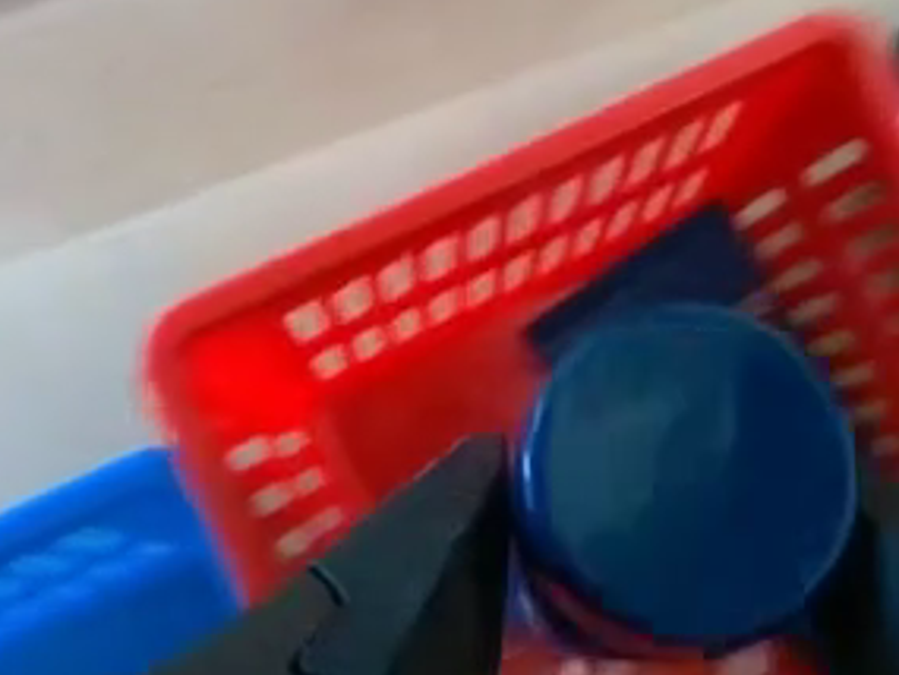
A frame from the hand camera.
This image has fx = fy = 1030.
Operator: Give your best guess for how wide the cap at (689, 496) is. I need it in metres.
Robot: 0.027 metres.
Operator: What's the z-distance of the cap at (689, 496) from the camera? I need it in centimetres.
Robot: 8.3 centimetres.
